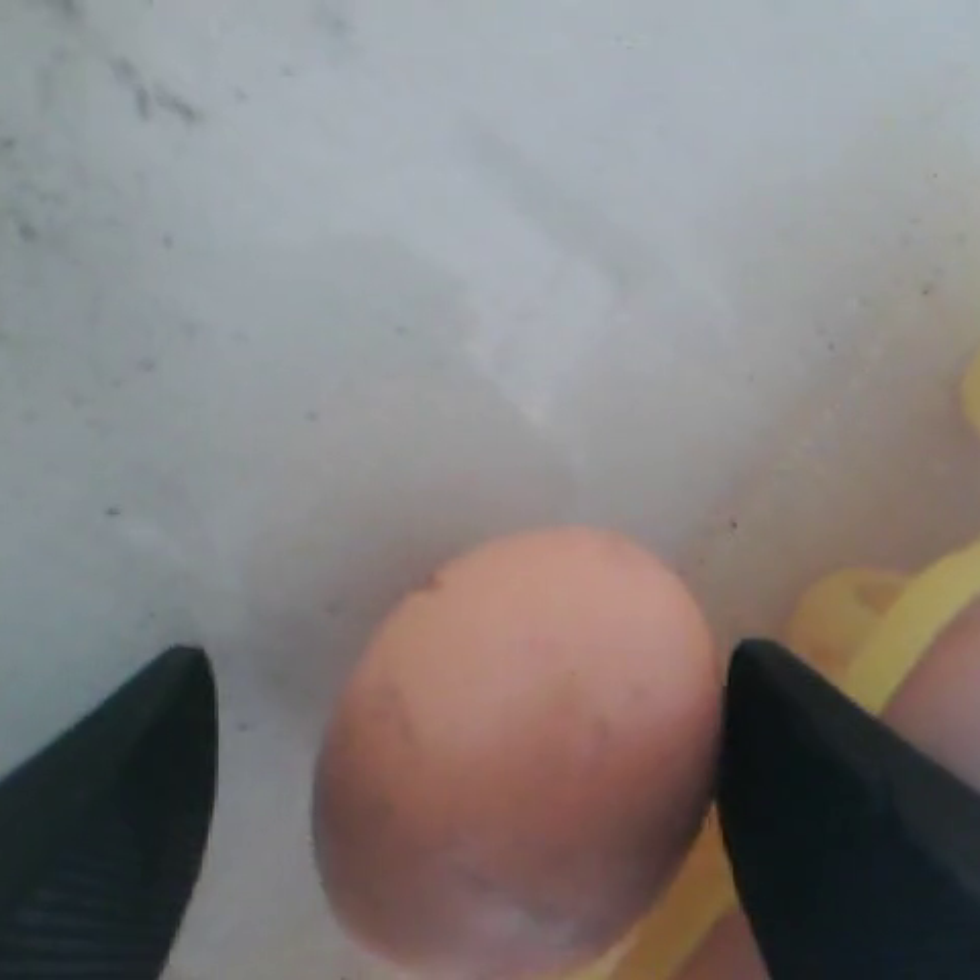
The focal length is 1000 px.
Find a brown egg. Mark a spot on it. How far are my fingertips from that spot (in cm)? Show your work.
Where the fingertips would meet: at (472, 714), depth ≈ 12.0 cm
Brown egg: at (513, 791), depth ≈ 9.8 cm
Forward = object depth - fingertip depth = 9.8 - 12.0 = -2.2 cm
Right of the fingertips ≈ 0.4 cm
Down from the fingertips ≈ 0.2 cm
Straight-line distance = √(forward² + right² + down²) = √((-2.2)² + 0.4² + 0.2²) = 2.2 cm
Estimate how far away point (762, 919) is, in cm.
10.8
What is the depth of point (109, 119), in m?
0.096
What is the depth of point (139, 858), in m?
0.097
